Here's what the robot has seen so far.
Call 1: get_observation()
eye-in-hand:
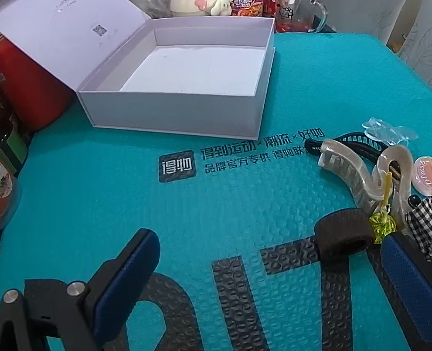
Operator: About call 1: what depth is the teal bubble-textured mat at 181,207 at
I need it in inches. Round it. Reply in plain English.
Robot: From where the picture was taken, the teal bubble-textured mat at 181,207 is about 9 inches away.
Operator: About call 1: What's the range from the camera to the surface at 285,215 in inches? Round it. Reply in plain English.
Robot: The distance between the lens and the surface at 285,215 is 9 inches.
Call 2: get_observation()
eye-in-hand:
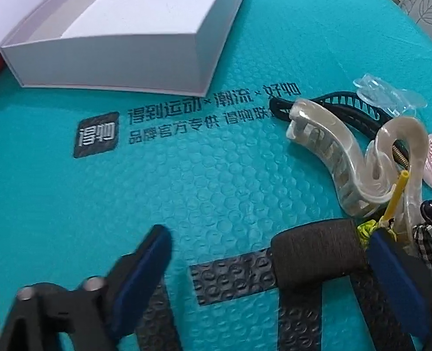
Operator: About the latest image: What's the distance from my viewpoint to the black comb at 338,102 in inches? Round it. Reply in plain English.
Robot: From where the picture was taken, the black comb at 338,102 is about 7 inches away.
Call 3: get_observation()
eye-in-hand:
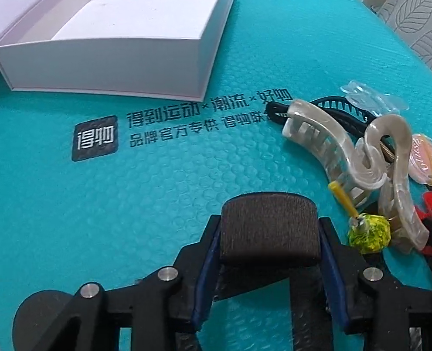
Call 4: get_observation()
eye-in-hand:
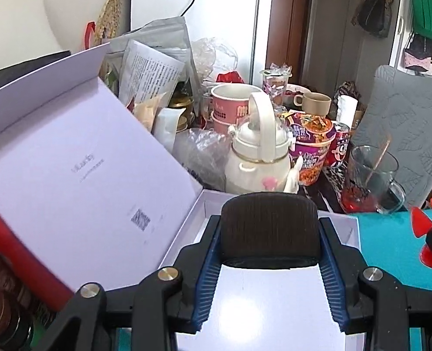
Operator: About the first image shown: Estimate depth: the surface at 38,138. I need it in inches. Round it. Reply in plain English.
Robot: The picture puts the surface at 38,138 at a depth of 13 inches.
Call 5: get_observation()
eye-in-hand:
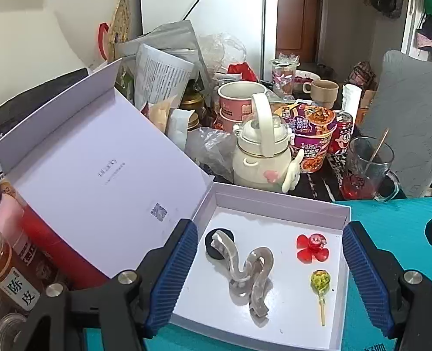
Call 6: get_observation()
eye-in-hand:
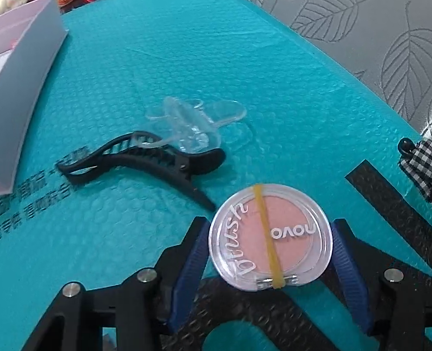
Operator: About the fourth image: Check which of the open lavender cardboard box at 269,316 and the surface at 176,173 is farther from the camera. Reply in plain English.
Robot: Between the open lavender cardboard box at 269,316 and the surface at 176,173, the greater distance from the camera belongs to the surface at 176,173.
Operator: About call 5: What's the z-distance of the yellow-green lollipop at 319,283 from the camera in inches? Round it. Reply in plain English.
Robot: Relative to the camera, the yellow-green lollipop at 319,283 sits at a depth of 12 inches.
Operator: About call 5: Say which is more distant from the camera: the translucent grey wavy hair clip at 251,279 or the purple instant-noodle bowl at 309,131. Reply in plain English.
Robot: Comparing the translucent grey wavy hair clip at 251,279 with the purple instant-noodle bowl at 309,131, the object at greater depth is the purple instant-noodle bowl.
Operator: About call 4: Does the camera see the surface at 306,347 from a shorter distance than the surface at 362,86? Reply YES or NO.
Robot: YES
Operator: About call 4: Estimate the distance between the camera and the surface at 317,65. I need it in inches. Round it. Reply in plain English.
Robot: Along the camera's viewing axis, the surface at 317,65 is 123 inches out.
